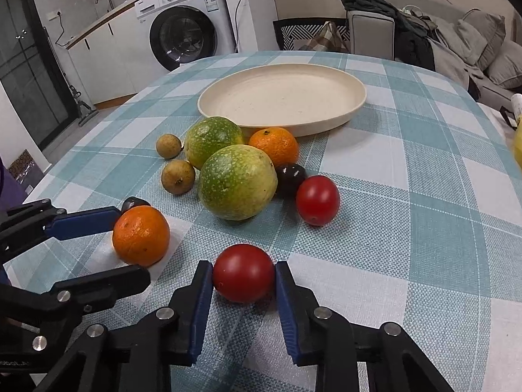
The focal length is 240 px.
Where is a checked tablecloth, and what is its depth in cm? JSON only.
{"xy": [404, 253], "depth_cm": 12.2}
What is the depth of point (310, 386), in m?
0.090
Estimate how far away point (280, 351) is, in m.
0.105
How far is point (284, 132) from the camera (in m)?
0.171
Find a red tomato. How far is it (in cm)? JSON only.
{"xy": [242, 273], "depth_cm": 10.8}
